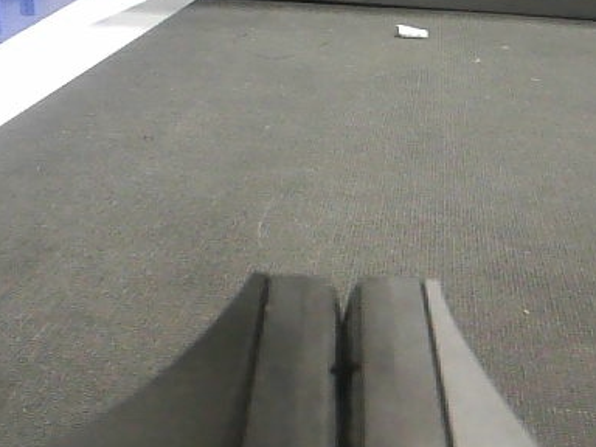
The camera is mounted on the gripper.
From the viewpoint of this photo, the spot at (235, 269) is 40.0 centimeters away.
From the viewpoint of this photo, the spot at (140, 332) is 34.9 centimeters away.
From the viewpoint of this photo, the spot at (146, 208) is 46.1 centimeters away.
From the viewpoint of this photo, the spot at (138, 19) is 100.1 centimeters away.
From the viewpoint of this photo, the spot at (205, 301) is 37.2 centimeters away.
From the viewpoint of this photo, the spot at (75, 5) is 109.1 centimeters away.
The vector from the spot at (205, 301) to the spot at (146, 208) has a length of 11.0 centimeters.
